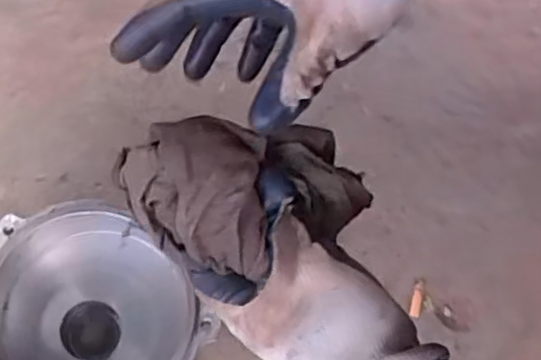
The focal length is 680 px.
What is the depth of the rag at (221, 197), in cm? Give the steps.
Opposite edges: (113, 175), (371, 202)
Actual span ≈ 15.0 cm
Span in the image = √((371 − 113)² + (202 − 175)²) = 259 px
Depth = focal length × actual span ÷ span in the image = 680 × 15.0 ÷ 259 = 39.4 cm
